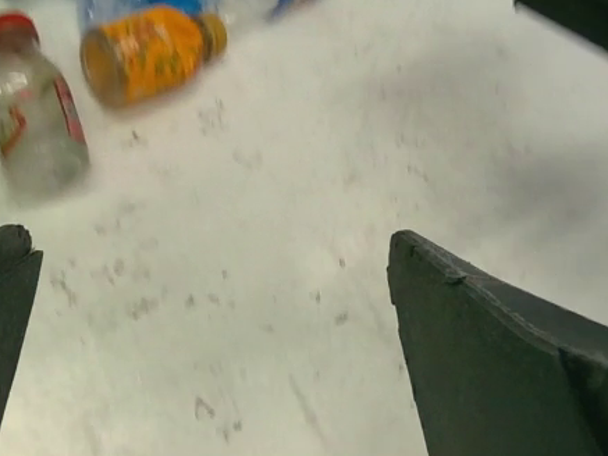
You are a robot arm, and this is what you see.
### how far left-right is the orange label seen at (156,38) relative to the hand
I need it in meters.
left: 0.054 m

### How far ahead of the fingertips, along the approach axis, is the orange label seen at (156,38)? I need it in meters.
0.289 m

